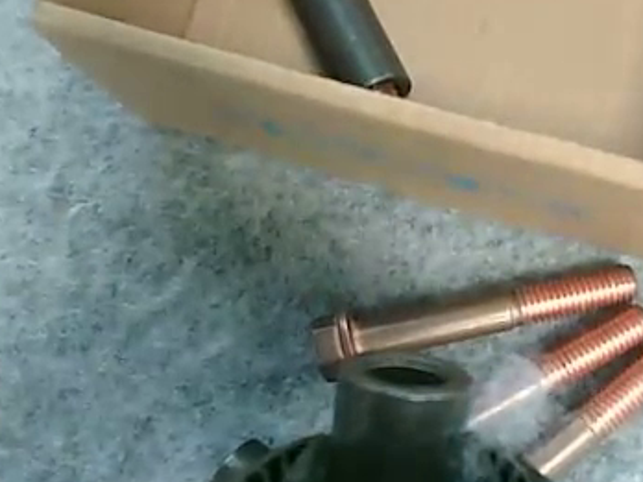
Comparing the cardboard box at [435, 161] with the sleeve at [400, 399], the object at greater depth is the cardboard box.
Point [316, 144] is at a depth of 18.9 cm.
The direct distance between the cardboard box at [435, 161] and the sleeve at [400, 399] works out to 7.0 cm.
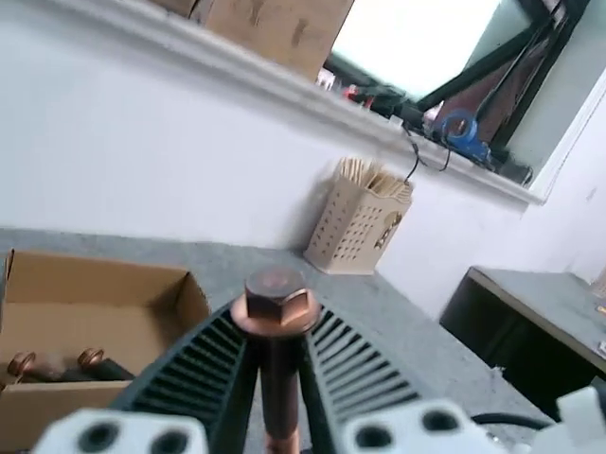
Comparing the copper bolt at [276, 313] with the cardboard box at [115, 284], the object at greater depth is the cardboard box.
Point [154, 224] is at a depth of 54.1 cm.
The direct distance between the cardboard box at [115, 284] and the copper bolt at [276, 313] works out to 33.0 cm.
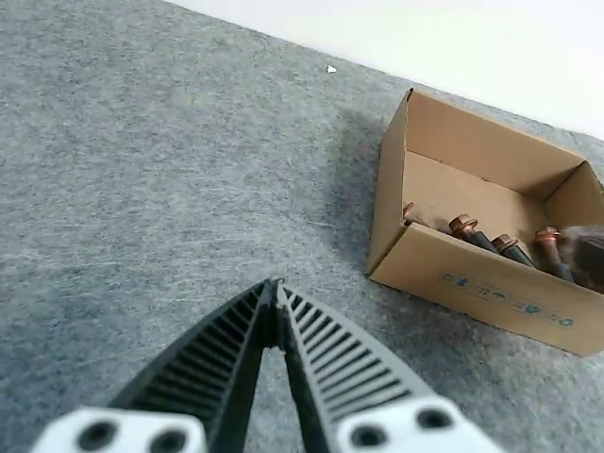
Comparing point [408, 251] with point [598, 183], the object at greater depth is point [598, 183].
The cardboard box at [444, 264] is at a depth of 22.9 cm.
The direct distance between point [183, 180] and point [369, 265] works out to 12.3 cm.
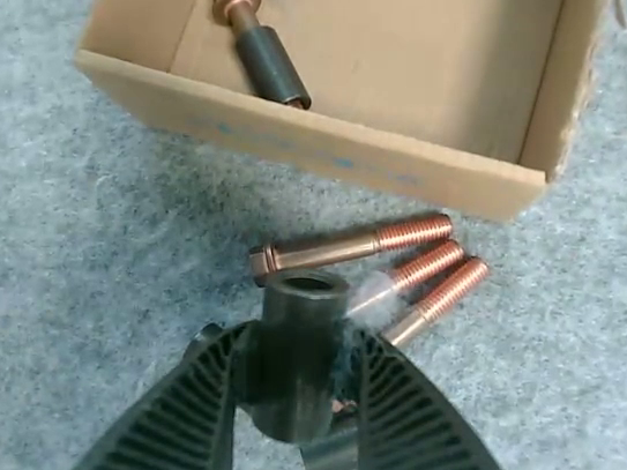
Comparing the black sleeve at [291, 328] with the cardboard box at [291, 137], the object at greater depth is the cardboard box.
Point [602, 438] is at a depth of 17.4 cm.
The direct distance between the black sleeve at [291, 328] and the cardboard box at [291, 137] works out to 7.6 cm.
